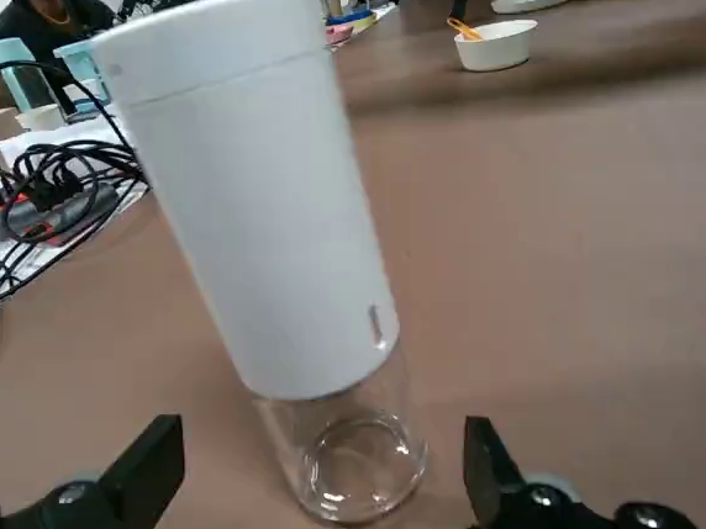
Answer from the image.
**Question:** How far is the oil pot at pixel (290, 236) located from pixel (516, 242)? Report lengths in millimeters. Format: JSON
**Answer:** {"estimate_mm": 231}

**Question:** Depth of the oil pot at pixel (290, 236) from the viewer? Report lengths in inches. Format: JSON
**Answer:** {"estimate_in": 5.0}

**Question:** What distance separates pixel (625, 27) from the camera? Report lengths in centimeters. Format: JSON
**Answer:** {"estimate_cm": 74.0}

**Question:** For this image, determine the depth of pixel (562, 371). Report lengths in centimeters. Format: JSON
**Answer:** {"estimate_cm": 22.4}

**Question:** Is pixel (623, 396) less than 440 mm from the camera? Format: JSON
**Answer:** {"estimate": true}

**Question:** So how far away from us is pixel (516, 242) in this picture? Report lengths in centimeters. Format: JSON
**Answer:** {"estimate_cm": 32.1}

